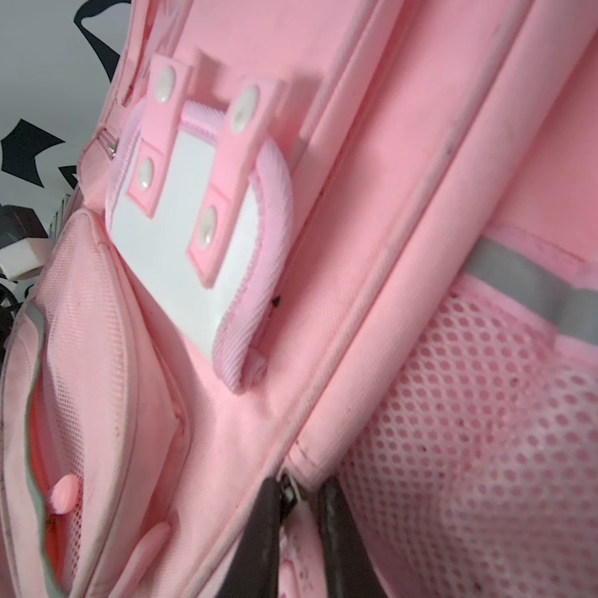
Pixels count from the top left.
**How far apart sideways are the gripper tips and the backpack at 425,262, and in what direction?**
Right 20 mm

